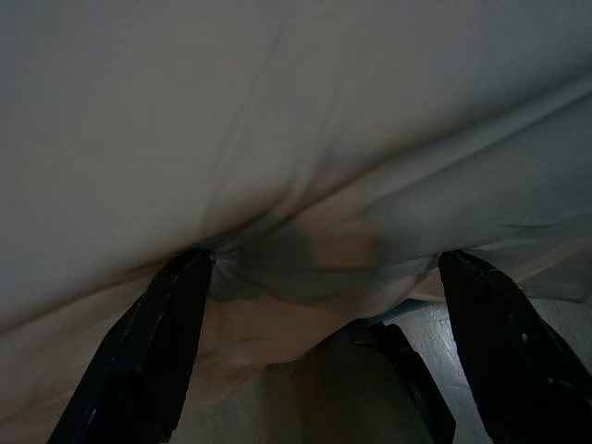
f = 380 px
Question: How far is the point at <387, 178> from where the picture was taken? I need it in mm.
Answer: 89 mm

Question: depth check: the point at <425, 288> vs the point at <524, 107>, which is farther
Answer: the point at <425, 288>

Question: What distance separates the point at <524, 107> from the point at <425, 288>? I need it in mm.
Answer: 69 mm

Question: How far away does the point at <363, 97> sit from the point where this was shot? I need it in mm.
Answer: 73 mm

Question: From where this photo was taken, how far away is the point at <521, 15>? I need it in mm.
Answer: 68 mm

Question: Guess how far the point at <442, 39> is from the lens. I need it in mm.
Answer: 70 mm

